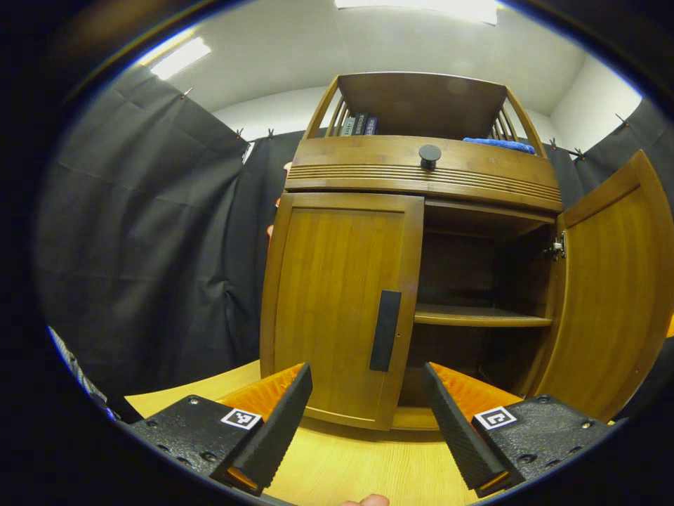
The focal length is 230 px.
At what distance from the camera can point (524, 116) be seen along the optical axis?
0.994ft

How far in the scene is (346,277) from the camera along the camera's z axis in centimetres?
35.0

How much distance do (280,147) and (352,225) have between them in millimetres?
1060

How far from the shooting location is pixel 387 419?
28.3 cm

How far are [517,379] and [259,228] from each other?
3.932ft

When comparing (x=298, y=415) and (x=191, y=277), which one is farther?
(x=191, y=277)

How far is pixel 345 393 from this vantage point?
317 mm

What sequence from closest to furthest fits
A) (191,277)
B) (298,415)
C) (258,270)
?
(298,415) → (191,277) → (258,270)

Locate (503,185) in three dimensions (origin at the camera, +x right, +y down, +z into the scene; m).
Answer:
(0.281, -0.135, 0.292)

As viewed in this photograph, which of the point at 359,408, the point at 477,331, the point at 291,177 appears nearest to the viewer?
the point at 359,408

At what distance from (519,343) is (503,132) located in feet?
2.254

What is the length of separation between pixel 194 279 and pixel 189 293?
78 mm

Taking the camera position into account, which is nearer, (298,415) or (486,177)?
(298,415)

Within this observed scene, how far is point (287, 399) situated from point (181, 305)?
1.011 meters

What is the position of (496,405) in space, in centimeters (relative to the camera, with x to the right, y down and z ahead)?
(7.2, 8.4, 6.2)

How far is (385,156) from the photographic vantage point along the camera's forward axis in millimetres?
369

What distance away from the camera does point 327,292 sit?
355 mm

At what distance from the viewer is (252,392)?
0.312ft

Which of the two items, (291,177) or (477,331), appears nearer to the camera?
(291,177)

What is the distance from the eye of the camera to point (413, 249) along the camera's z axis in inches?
12.87

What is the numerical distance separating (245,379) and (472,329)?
75.4cm

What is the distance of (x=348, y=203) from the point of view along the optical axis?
0.367m

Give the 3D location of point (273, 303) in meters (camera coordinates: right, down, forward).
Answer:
(-0.115, 0.099, 0.379)
